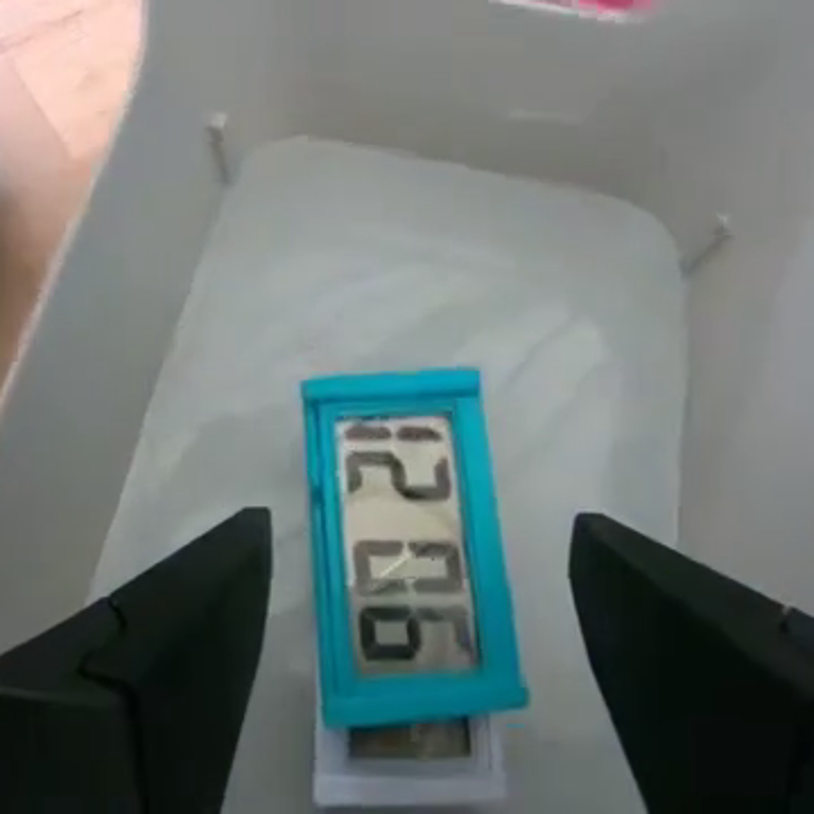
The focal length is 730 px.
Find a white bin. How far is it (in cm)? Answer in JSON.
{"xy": [763, 111], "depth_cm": 15.3}
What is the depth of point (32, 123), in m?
0.201
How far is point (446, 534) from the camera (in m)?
0.131
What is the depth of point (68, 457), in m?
0.135
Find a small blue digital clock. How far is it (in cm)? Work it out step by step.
Location: (412, 584)
Endpoints: (396, 373), (425, 718)
Size in the image = √((425 − 396)² + (718 − 373)²) = 346 px
Actual size ≈ 6.0 cm
Depth = focal length × actual size ÷ size in the image = 730 × 6.0 ÷ 346 = 12.7 cm
